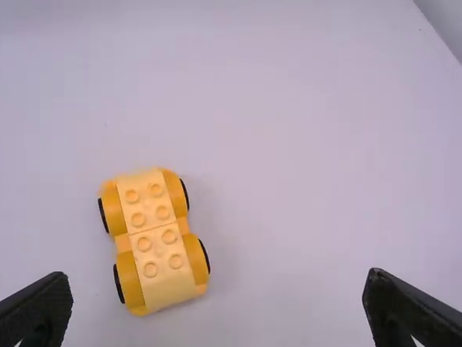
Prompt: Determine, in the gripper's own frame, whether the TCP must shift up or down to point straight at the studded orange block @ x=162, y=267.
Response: Down

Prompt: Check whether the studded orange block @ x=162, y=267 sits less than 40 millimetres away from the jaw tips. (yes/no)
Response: No

